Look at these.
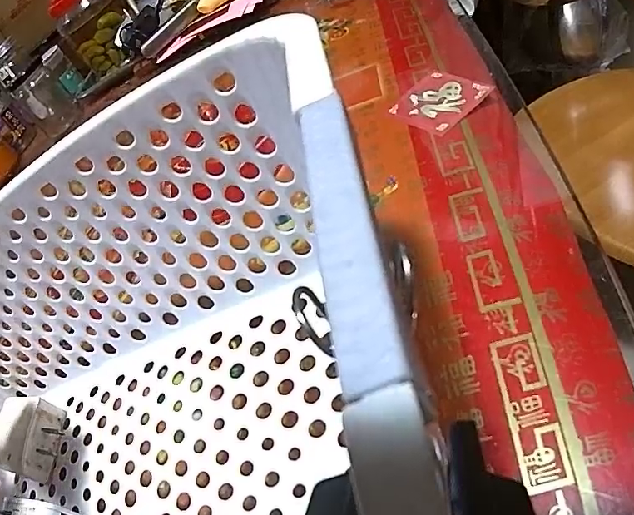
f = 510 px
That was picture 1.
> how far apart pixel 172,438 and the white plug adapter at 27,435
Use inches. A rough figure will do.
4 in
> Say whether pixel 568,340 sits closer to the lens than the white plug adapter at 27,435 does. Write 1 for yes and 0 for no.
1
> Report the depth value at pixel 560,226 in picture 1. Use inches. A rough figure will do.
9 in
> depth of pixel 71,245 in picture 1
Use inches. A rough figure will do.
9 in
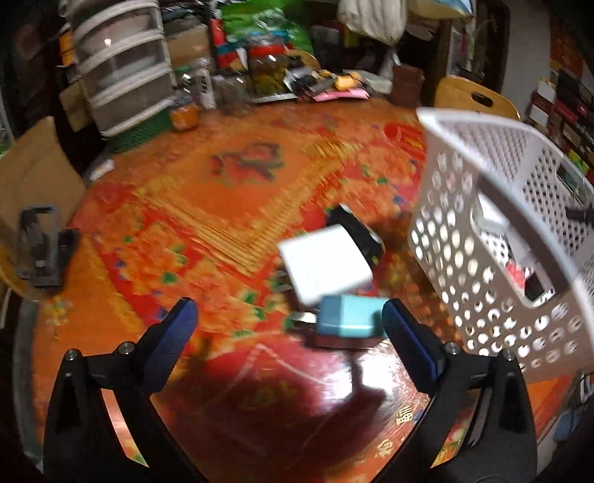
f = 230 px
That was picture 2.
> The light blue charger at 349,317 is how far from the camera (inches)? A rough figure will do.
5 in
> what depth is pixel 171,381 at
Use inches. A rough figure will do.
6 in
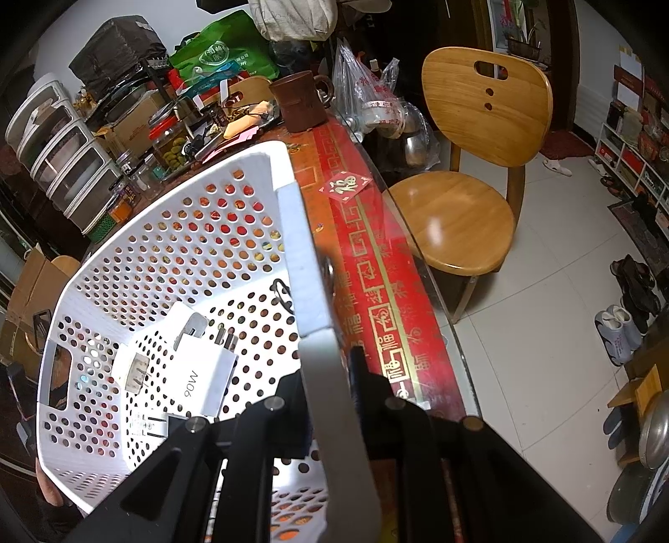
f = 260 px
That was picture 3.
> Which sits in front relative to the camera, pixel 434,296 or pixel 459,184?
Pixel 434,296
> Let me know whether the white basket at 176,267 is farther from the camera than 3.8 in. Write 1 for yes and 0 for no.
1
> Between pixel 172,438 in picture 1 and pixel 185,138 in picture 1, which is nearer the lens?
Pixel 185,138 in picture 1
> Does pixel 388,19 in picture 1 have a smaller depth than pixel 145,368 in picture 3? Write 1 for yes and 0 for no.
0
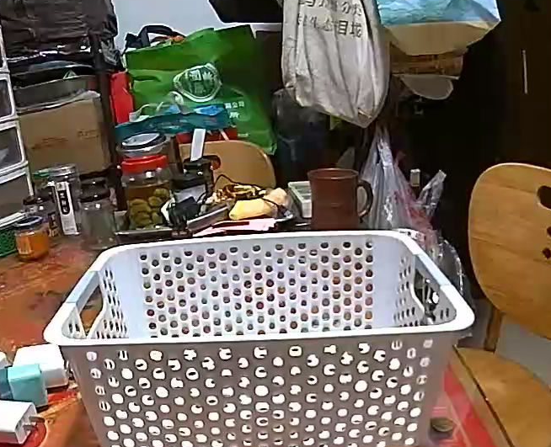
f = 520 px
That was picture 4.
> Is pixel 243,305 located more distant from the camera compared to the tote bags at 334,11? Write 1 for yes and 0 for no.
0
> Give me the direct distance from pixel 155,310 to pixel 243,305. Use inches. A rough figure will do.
4 in
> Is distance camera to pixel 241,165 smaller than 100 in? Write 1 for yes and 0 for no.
1
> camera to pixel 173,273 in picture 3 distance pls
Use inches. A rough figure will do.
9 in
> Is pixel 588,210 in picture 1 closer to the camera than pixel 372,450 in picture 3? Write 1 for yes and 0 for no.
0
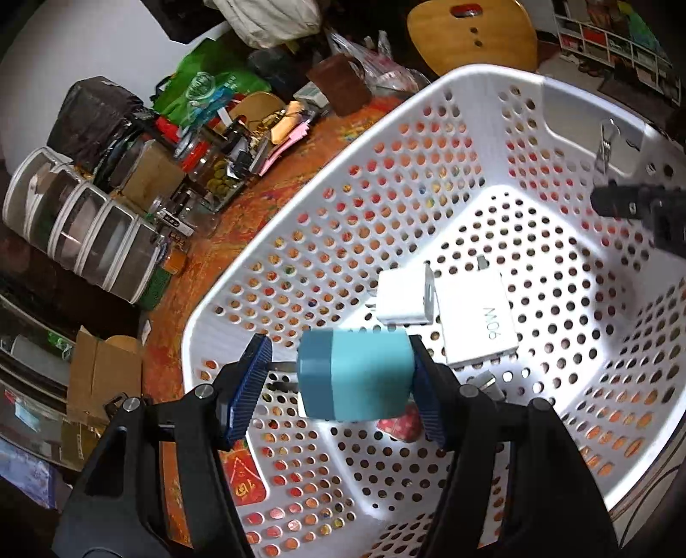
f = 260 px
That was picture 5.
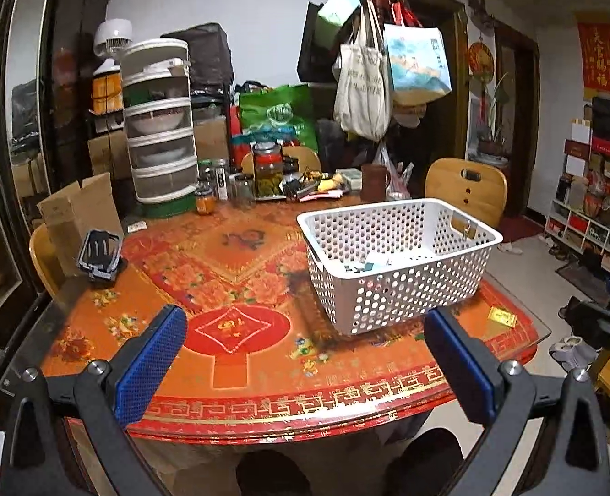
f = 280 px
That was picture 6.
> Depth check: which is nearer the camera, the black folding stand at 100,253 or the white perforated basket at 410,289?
The white perforated basket
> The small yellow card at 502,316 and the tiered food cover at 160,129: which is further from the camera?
The tiered food cover
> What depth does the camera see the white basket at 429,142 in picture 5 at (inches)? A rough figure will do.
7 in
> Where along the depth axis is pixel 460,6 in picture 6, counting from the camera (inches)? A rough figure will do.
60 in
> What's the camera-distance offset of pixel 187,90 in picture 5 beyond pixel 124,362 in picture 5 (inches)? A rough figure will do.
10 in
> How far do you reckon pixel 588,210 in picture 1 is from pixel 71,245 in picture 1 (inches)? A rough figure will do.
26 in
